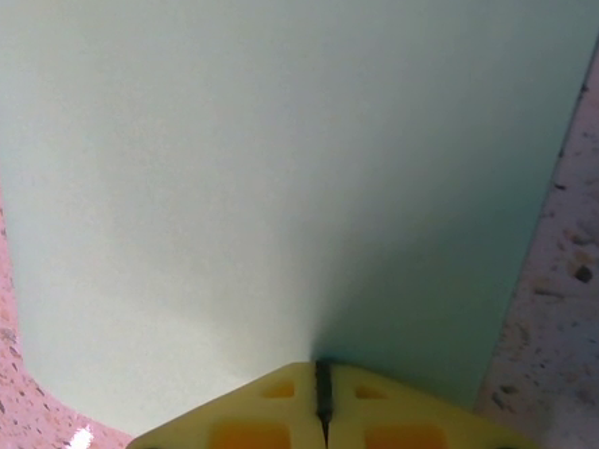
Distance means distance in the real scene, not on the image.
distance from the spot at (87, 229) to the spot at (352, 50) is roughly 7 centimeters
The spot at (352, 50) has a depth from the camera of 7 centimeters.
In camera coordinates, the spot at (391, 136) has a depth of 7 centimeters.
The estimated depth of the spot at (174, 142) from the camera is 9 centimeters.
